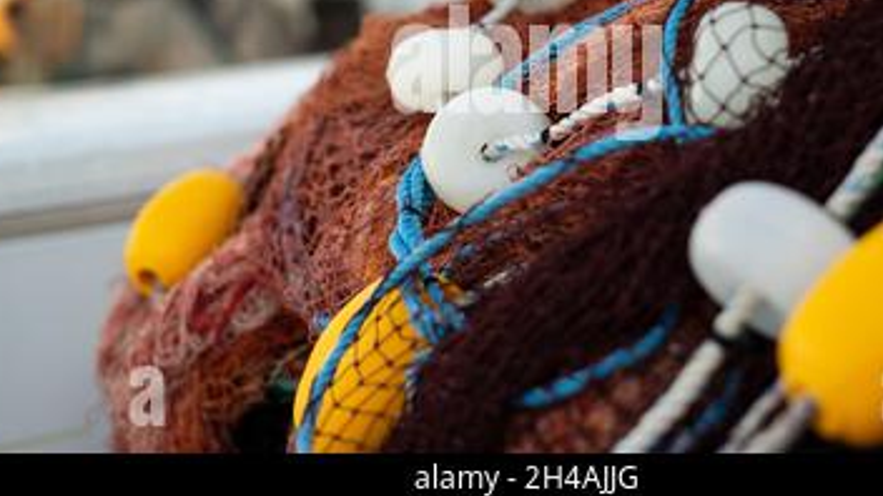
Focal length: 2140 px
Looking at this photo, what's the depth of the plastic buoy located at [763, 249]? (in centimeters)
138.4 cm
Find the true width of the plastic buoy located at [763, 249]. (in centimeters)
10.0 cm
